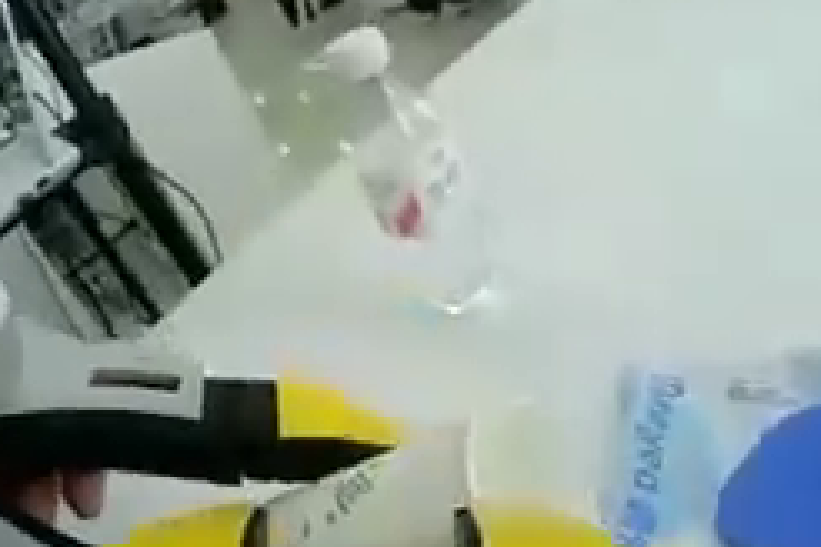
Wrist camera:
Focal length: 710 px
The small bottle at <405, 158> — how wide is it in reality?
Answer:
Roughly 5.7 cm
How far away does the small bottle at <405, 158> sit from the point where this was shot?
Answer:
Roughly 37.2 cm
